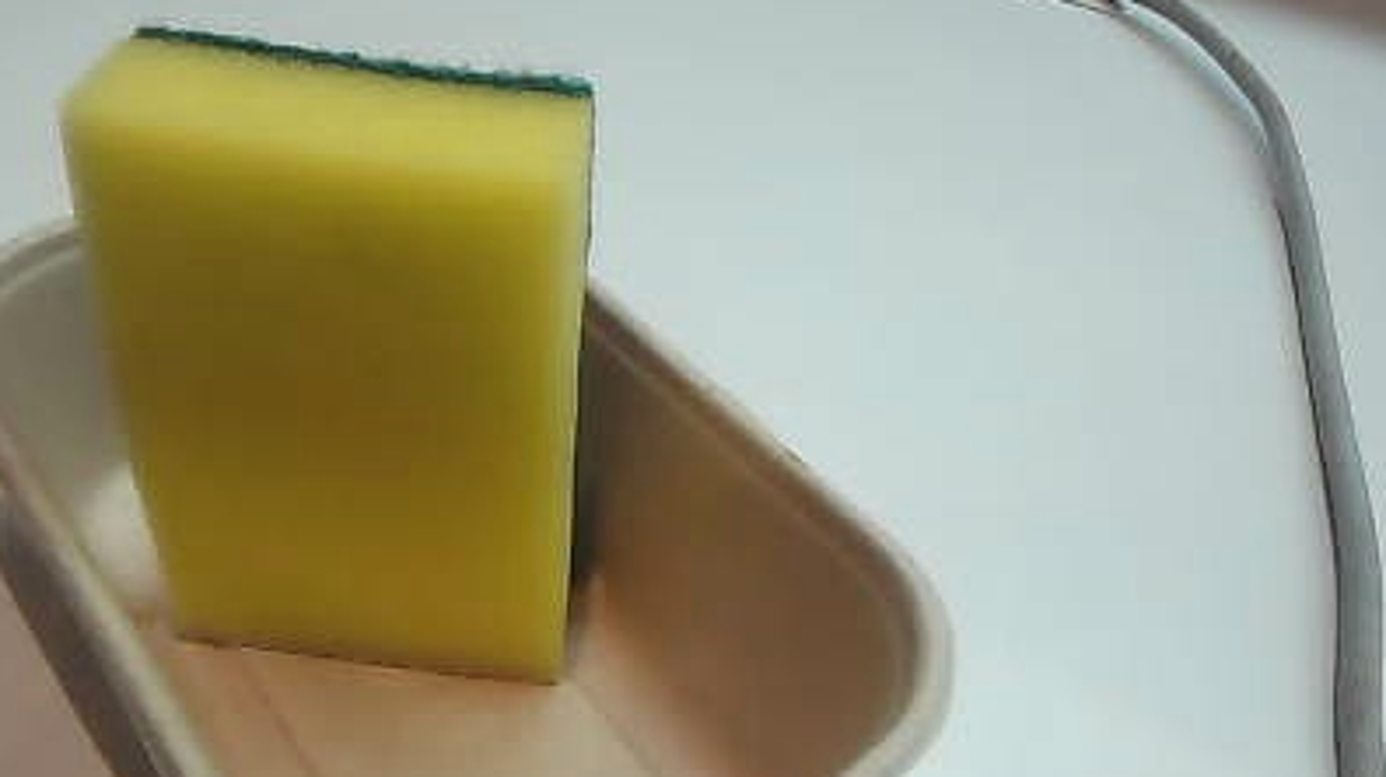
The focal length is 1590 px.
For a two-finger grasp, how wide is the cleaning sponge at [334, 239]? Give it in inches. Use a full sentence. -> The width across the cleaning sponge at [334, 239] works out to 2.7 inches.
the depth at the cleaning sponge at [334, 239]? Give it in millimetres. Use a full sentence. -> The camera sees the cleaning sponge at [334, 239] at a depth of 217 millimetres.
